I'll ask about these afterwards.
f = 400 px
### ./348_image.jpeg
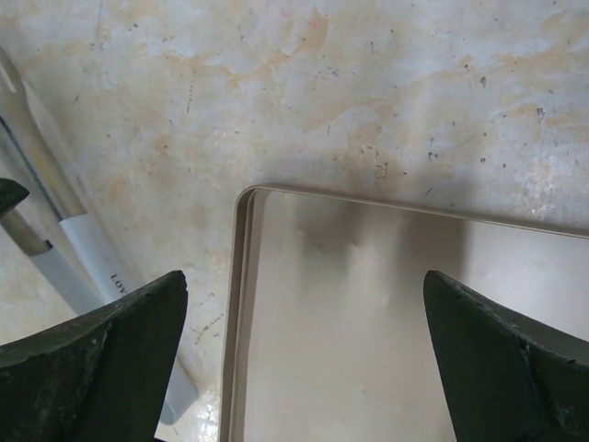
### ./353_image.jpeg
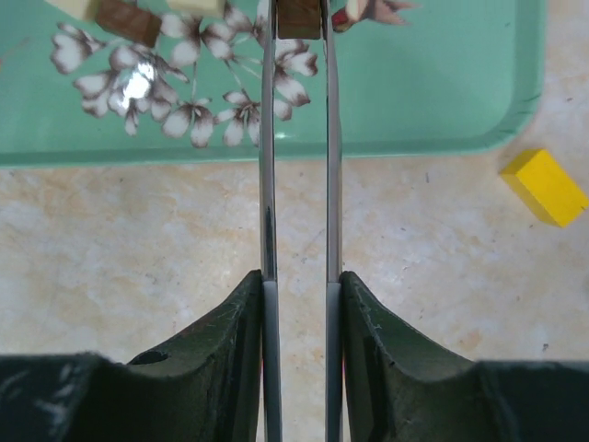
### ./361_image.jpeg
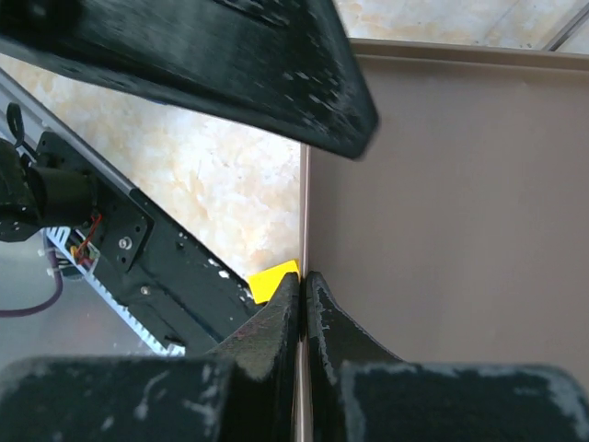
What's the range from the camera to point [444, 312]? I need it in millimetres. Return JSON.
{"answer_mm": 160}
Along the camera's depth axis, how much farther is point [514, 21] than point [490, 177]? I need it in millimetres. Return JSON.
{"answer_mm": 109}
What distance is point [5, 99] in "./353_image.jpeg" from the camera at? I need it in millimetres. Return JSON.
{"answer_mm": 283}
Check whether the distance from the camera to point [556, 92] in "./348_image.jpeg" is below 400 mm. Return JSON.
{"answer": true}
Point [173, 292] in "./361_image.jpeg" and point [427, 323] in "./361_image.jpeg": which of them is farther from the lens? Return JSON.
{"answer": "point [173, 292] in \"./361_image.jpeg\""}
